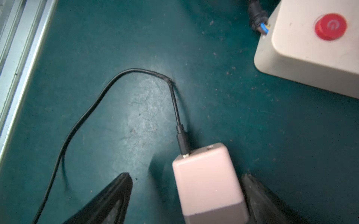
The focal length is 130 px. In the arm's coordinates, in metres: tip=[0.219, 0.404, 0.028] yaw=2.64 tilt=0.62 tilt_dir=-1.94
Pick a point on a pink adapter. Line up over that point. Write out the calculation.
Pink adapter: pixel (207, 180)
Where the gripper would land: (183, 181)
Error right in the image ~ 0.017 m
Error up in the image ~ 0.005 m
Image right, in the arm's axes = (cos(yaw), sin(yaw)) = (cos(2.64), sin(2.64)) = (-0.877, 0.481)
Image up, in the arm's axes = (-sin(yaw), cos(yaw)) = (-0.481, -0.877)
Move = error right * image right + error up * image up = 0.017 * (-0.877, 0.481) + 0.005 * (-0.481, -0.877) = (-0.017, 0.004) m
Target = tip + move = (0.219, 0.404) + (-0.017, 0.004) = (0.202, 0.408) m
Length of the move = sqrt((-0.017)**2 + 0.004**2) = 0.017 m
Lined up before the move (within 0.02 m)? 0.017 < 0.02, so yes
